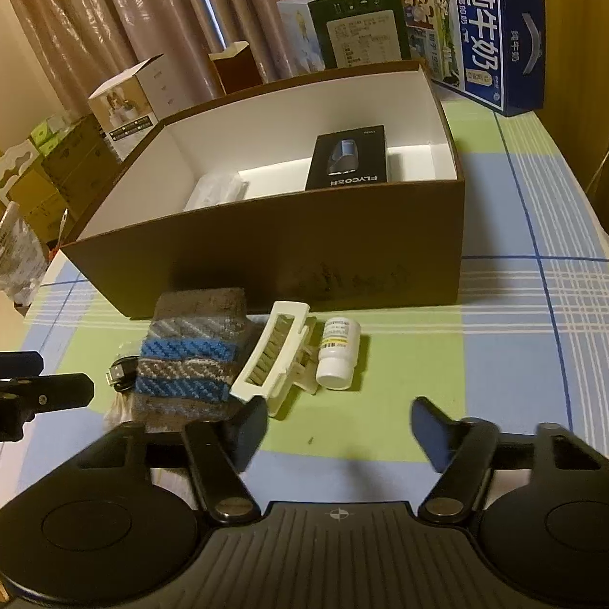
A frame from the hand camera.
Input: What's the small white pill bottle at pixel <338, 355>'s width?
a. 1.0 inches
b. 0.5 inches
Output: a. 1.0 inches
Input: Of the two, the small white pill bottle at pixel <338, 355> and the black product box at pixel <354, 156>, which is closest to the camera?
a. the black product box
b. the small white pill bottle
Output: b. the small white pill bottle
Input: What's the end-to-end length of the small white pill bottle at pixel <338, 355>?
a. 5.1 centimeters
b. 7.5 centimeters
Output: a. 5.1 centimeters
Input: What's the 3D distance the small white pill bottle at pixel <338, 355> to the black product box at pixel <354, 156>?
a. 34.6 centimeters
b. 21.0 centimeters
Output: b. 21.0 centimeters
